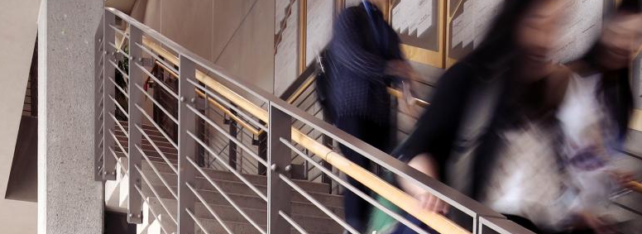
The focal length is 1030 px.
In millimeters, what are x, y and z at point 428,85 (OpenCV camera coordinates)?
(428, -126, 4225)

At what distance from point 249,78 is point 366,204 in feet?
14.4

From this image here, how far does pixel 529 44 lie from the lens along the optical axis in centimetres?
315

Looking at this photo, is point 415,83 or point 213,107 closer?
point 415,83

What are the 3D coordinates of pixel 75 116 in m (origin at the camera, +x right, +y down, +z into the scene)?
(-1.27, 0.00, 5.24)

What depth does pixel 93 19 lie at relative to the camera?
554 centimetres

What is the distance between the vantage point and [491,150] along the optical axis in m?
2.93

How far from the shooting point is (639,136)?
354 cm

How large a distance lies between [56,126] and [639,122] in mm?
2902

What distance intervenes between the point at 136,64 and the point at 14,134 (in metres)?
4.36

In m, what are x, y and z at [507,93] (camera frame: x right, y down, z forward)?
(0.52, -0.07, 3.00)

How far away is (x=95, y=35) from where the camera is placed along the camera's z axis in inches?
213

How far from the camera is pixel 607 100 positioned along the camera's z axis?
3.43 meters

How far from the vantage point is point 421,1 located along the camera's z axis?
521 cm

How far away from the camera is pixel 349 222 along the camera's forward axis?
3.28 m

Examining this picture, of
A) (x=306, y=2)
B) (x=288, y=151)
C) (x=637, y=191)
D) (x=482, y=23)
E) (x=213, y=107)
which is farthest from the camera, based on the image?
(x=213, y=107)

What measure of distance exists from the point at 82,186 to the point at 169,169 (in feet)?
1.48

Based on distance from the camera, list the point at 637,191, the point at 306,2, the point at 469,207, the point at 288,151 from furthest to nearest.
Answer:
the point at 306,2, the point at 637,191, the point at 288,151, the point at 469,207

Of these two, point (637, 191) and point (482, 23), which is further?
point (482, 23)

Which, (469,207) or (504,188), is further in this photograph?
(504,188)

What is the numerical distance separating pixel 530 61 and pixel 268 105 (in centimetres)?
84

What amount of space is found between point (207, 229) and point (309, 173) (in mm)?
2381

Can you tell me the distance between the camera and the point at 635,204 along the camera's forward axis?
3466mm
